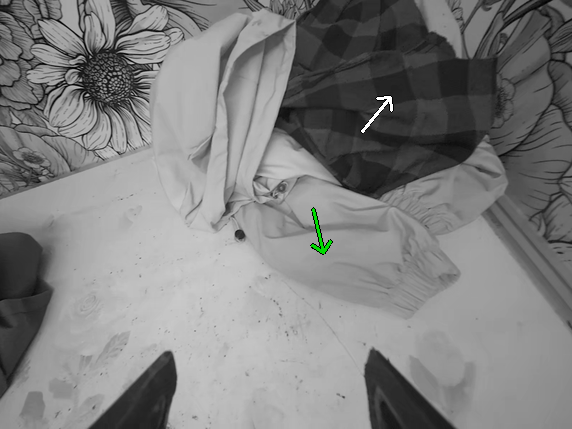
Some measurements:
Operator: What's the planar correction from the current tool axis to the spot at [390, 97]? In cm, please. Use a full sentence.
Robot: To line the gripper up with the spot at [390, 97], it should move 13.8cm right and 8.7cm up.
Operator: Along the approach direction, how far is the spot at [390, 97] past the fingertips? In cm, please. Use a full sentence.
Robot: Along the tool axis, the spot at [390, 97] sits beyond the tool tip by 23.8cm.
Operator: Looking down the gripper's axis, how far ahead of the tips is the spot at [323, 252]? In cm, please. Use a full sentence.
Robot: The forward distance from the fingertips along the gripper's pointing direction to the spot at [323, 252] is 15.9cm.
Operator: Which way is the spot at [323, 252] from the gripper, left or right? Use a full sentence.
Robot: To bring the tool in line with the spot at [323, 252], nudge it right.
